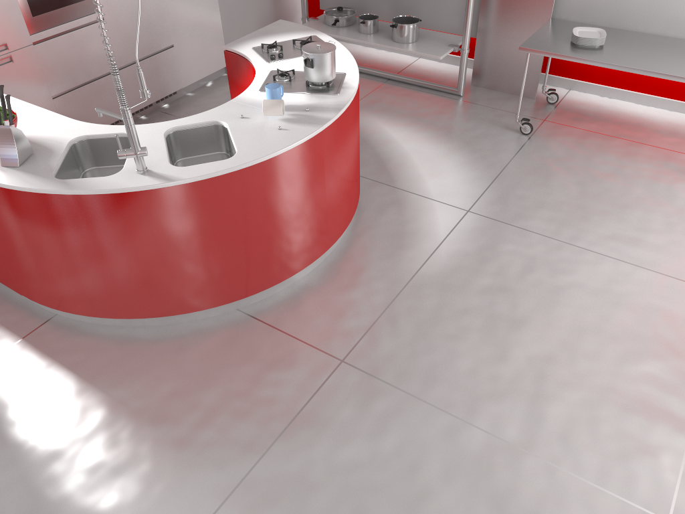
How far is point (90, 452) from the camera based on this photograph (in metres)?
2.57

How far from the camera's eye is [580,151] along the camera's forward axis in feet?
14.6

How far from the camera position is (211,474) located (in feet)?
8.12

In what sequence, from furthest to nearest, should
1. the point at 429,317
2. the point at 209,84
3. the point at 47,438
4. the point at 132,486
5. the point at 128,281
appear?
the point at 209,84
the point at 429,317
the point at 128,281
the point at 47,438
the point at 132,486

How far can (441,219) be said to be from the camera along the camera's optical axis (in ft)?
12.5

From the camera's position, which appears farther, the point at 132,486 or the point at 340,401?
the point at 340,401

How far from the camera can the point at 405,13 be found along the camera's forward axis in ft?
17.9

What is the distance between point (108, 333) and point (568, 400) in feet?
7.60

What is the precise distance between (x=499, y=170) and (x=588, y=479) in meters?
2.40

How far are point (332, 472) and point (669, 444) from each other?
144 cm

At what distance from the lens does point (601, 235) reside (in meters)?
3.65

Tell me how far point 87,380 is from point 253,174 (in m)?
1.29

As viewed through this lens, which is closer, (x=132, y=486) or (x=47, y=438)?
(x=132, y=486)

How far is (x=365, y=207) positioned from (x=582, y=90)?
8.51 ft

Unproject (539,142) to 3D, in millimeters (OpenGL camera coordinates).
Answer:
(1511, 875, -4551)

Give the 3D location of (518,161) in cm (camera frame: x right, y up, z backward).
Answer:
(129, 70, -435)

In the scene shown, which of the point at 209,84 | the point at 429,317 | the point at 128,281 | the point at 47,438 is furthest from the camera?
the point at 209,84

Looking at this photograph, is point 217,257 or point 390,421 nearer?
point 390,421

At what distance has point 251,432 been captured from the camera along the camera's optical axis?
2.63m

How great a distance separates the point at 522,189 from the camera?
407 centimetres

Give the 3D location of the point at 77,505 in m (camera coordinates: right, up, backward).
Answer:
(-1.07, -1.00, -2.38)

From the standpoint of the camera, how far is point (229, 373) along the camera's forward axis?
2886 millimetres

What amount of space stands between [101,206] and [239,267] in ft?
2.38
